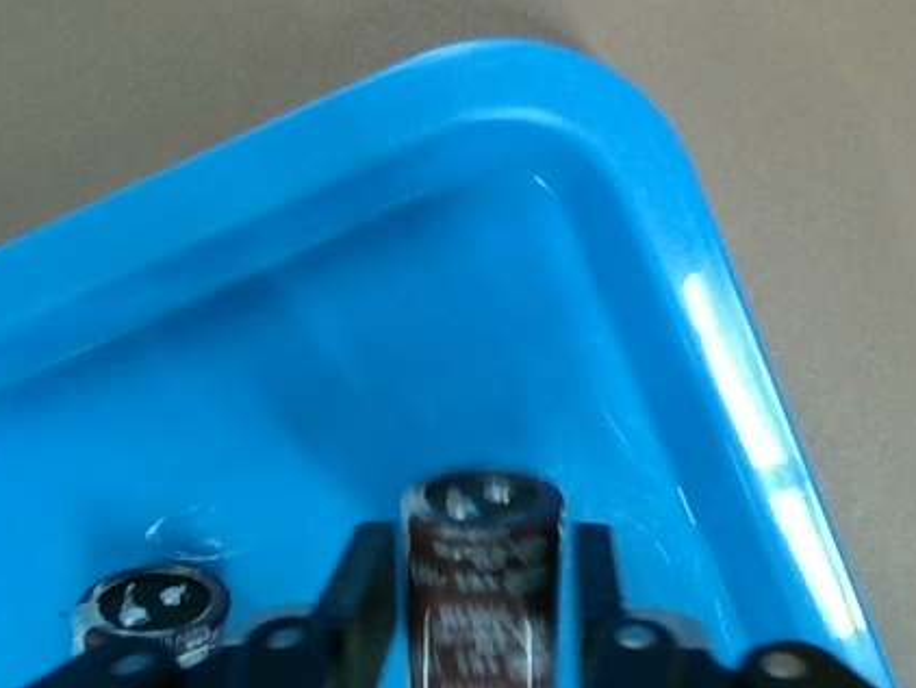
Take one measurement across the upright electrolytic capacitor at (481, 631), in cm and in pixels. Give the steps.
Actual span ≈ 2.6 cm
Endpoints: (409, 631), (556, 631)
Span in pixels = 556 − 409 = 147 px
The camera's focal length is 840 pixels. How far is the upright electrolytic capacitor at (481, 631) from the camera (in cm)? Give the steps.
Distance from the camera = focal length × actual span ÷ span in pixels = 840 × 2.6 ÷ 147 = 14.9 cm
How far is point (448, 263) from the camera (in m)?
0.176
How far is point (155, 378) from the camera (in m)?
0.179
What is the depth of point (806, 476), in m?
0.156
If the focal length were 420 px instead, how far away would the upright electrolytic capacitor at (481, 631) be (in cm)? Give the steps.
Distance from the camera = focal length × actual span ÷ span in pixels = 420 × 2.6 ÷ 147 = 7.4 cm
